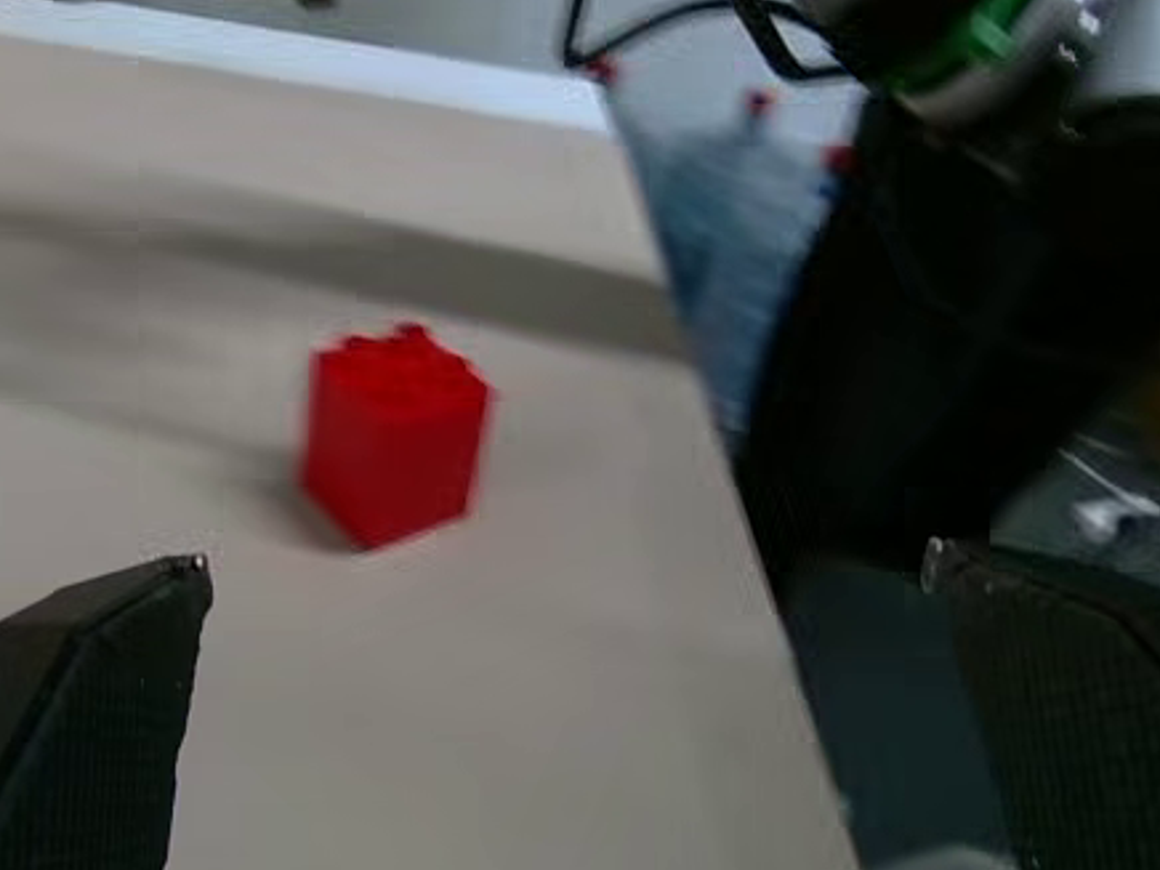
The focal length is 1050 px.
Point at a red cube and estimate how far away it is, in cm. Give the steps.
Location: (395, 437)
Edge pixels: (383, 546), (407, 321)
Span in pixels = sqrt((407 - 383)**2 + (546 - 321)**2) = 226 px
True span ~ 5.3 cm
Distance = focal length * true span / span in pixels = 1050 * 5.3 / 226 = 24.6 cm
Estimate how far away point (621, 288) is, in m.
0.389
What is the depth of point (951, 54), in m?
0.286
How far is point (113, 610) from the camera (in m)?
0.083
